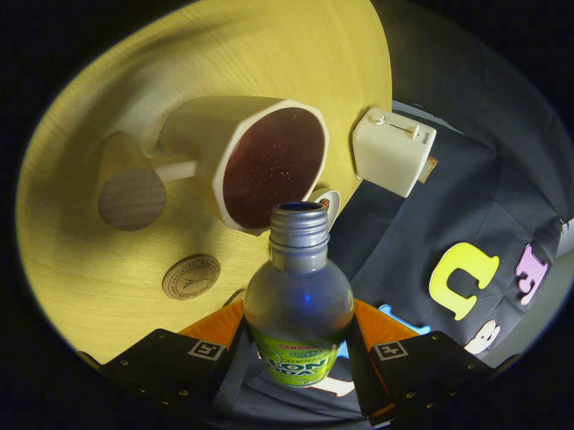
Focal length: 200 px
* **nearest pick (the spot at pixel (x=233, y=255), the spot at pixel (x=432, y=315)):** The spot at pixel (x=233, y=255).
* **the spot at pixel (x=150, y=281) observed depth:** 17 centimeters.
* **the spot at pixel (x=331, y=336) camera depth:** 9 centimeters.
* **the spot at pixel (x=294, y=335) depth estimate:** 8 centimeters.
